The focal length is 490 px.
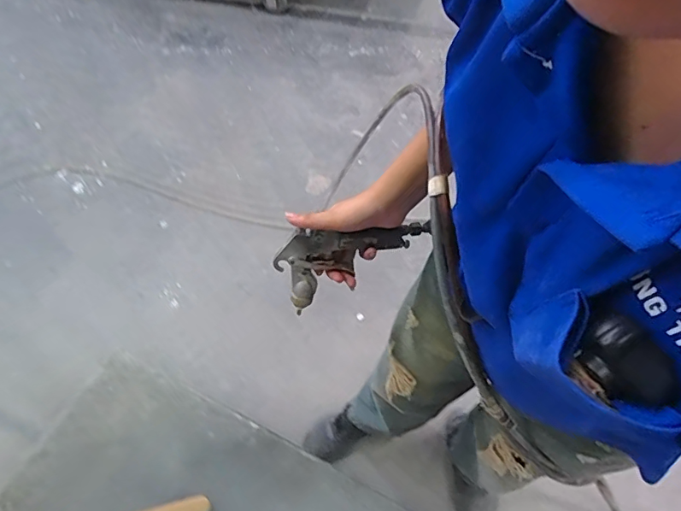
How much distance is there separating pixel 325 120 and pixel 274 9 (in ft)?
2.565

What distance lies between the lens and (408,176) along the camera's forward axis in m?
0.559

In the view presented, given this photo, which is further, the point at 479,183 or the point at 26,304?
the point at 26,304

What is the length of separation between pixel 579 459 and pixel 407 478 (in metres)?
0.743

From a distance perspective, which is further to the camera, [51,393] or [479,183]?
[51,393]

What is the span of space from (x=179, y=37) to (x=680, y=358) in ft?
7.966

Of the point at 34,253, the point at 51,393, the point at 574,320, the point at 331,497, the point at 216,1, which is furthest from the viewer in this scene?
the point at 216,1

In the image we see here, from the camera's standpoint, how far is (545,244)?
277 mm

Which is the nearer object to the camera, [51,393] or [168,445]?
[168,445]

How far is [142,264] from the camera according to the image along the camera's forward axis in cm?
156.8

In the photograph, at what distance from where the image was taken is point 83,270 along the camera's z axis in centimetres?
154.7

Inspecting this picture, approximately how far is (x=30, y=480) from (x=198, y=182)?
1112 mm

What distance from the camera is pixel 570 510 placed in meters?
1.099

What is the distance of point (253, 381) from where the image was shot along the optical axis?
1377mm

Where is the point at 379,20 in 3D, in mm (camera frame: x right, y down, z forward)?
(177, -1057, 2185)

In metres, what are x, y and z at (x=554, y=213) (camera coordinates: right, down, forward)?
(0.115, -0.023, 0.261)

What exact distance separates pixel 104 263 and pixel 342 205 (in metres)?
1.243

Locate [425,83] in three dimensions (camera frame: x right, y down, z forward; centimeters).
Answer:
(34.9, -71.1, 200.7)

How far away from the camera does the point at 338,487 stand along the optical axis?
86.7 centimetres

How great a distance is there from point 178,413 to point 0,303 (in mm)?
888

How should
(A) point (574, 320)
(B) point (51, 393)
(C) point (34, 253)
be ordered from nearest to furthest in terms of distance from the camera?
(A) point (574, 320) → (B) point (51, 393) → (C) point (34, 253)

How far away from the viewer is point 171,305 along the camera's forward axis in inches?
58.58

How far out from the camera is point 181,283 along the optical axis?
1529 millimetres
